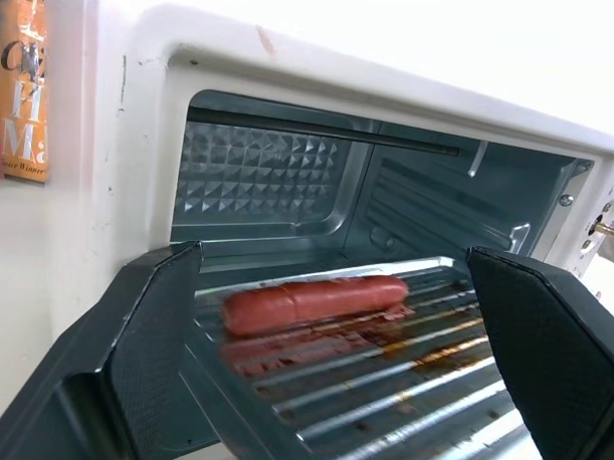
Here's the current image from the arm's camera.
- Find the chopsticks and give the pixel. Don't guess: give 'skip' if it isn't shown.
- skip
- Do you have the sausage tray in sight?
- Yes
